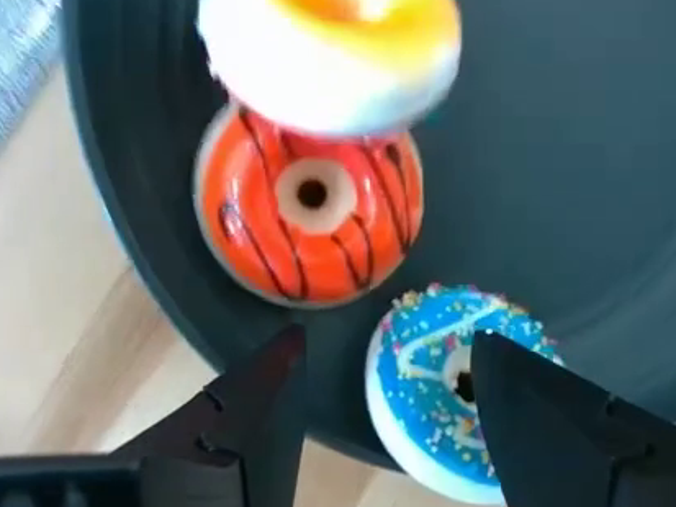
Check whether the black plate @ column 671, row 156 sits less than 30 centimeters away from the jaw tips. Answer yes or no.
Yes.

